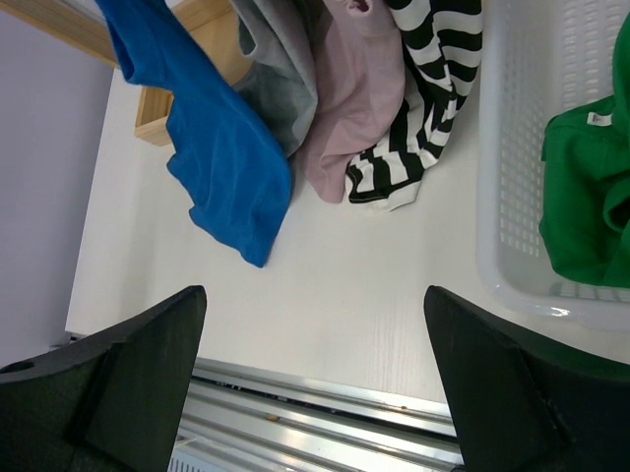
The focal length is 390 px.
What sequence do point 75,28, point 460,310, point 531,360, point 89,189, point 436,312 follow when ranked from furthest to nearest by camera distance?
point 89,189
point 75,28
point 436,312
point 460,310
point 531,360

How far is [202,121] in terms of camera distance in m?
0.556

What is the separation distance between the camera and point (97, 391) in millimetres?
75

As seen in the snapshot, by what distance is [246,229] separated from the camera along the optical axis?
1.632 feet

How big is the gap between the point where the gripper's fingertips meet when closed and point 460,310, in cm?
5.7

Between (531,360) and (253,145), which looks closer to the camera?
(531,360)

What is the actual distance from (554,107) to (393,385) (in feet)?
0.999

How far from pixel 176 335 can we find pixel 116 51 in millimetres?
309

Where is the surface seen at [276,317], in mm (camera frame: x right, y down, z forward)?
(-54, 97, 487)

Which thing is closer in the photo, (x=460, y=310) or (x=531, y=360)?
(x=531, y=360)

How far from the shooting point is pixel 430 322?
0.140 metres

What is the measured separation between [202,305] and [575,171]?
29.2 centimetres

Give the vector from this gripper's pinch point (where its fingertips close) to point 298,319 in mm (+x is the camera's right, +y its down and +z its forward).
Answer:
(-23, 76, 318)

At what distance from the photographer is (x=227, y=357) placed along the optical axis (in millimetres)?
520

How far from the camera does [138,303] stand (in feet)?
2.153

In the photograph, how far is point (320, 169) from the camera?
1.561 ft

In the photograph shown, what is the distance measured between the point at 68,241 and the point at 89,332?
0.755 ft

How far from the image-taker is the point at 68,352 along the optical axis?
0.082m

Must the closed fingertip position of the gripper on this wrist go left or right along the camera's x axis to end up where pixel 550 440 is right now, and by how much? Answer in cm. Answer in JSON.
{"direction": "right", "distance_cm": 4.4}

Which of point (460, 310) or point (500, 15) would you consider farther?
point (500, 15)

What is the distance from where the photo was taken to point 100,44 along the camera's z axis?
1.959ft

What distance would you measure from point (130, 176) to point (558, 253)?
72.7 cm

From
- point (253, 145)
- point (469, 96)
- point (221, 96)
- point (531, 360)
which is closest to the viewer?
point (531, 360)

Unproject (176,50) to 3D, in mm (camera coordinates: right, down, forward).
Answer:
(-119, -159, 320)

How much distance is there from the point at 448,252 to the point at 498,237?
0.119 metres

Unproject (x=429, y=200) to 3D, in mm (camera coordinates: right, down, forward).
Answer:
(116, -42, 403)

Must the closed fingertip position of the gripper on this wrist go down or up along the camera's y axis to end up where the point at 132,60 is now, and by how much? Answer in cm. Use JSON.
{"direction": "up", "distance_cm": 16.4}
